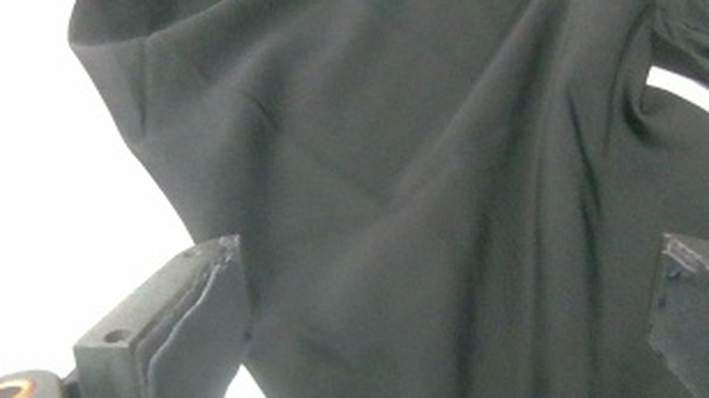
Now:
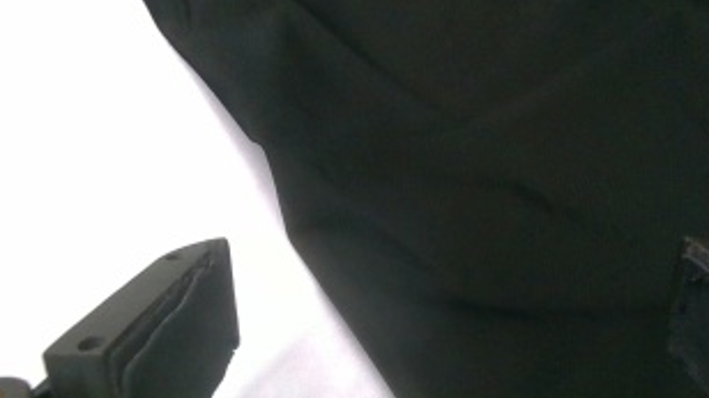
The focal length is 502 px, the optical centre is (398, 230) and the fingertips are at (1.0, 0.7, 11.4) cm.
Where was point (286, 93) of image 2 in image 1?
[241, 192]
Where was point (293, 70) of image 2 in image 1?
[247, 168]
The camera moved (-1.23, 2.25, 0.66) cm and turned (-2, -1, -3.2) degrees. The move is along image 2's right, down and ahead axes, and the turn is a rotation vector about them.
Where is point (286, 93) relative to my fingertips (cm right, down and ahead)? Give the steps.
Match in image 1: (241, 192)
Lens distortion: small
Without the rotation = (241, 192) rotated by (2, 1, 3.2) degrees = (253, 166)
Parallax in y = 166 - 93 = 73 px
Pixels from centre = 166 - 230 = -64 px
Depth = (focal length * move down - pixels from centre * move ahead) / parallax = (502 * 2.25 - (-64) * 0.66) / 73 = (1129.5 - (-42.24)) / 73 = 1171.74 / 73 = 16.1 cm
Right of the camera = (x - centre x) * depth / focal length = (286 - 398) * 16.1 / 502 = -3.6 cm
Down from the camera = (y - centre y) * depth / focal length = (93 - 230) * 16.1 / 502 = -4.4 cm
Offset = (right, down, depth) - fingertips = (-3.6, -4.4, 16.1) - (1.0, 0.7, 11.4) = (-4.6, -5.1, 4.7) cm
If I closed now, would that point be between the fingertips? no
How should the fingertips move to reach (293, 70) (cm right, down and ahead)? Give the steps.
Match in image 1: (247, 168)
Lens distortion: small
Without the rotation = (247, 168) rotated by (2, 1, 3.2) degrees = (260, 142)
Parallax in y = 142 - 70 = 72 px
Pixels from centre = 142 - 230 = -88 px
Depth = (focal length * move down - pixels from centre * move ahead) / parallax = (502 * 2.25 - (-88) * 0.66) / 72 = (1129.5 - (-58.08)) / 72 = 1187.58 / 72 = 16.5 cm
Right of the camera = (x - centre x) * depth / focal length = (293 - 398) * 16.5 / 502 = -3.5 cm
Down from the camera = (y - centre y) * depth / focal length = (70 - 230) * 16.5 / 502 = -5.3 cm
Offset = (right, down, depth) - fingertips = (-3.5, -5.3, 16.5) - (1.0, 0.7, 11.4) = (-4.5, -6.0, 5.1) cm
If I closed now, would that point be between the fingertips? no
